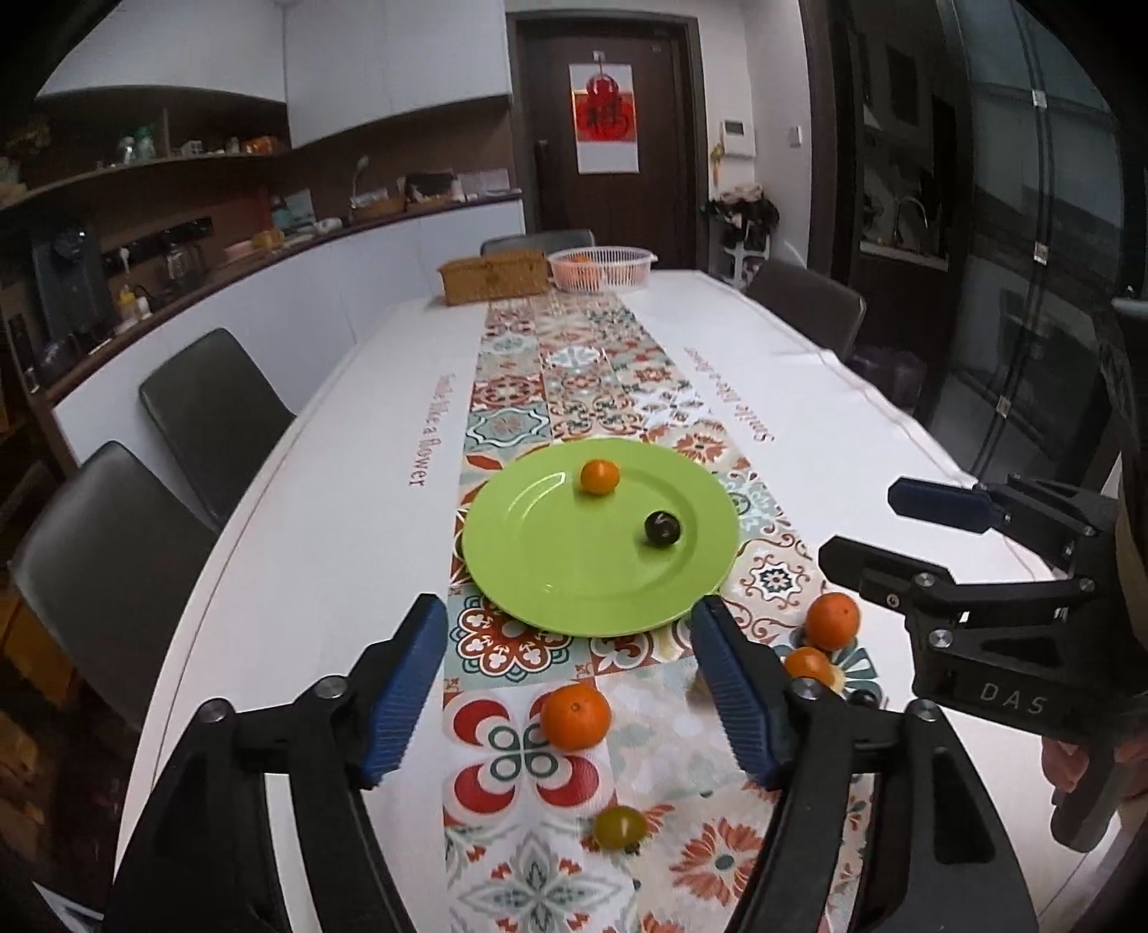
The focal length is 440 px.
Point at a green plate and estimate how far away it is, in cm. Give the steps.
Pixel: (546, 566)
Edges: (460, 537), (740, 537)
Apparent span = 740 - 460 = 280 px
Real span: about 21.9 cm
Depth = focal length * real span / apparent span = 440 * 21.9 / 280 = 34.4 cm
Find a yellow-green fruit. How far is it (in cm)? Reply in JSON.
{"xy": [620, 827], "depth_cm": 17.1}
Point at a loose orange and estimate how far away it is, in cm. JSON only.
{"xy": [575, 716], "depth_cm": 21.5}
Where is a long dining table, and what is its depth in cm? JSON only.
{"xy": [897, 446], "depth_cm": 43.3}
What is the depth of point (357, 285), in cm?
173.3
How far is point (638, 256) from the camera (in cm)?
102.9
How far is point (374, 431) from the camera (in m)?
0.538
